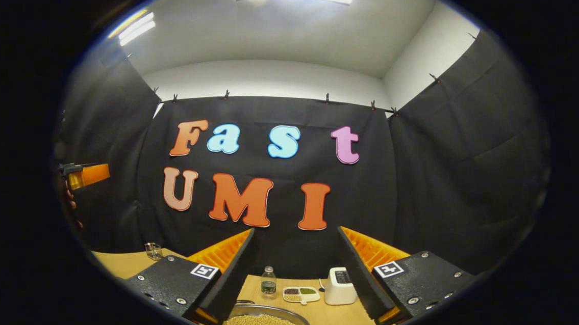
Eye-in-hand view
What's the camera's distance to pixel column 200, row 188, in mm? approx. 764 millimeters
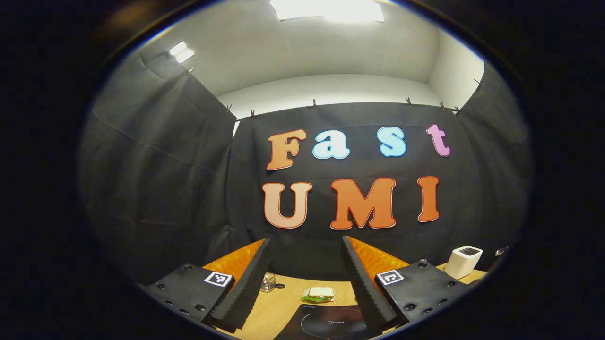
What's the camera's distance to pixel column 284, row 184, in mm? approx. 887 millimeters
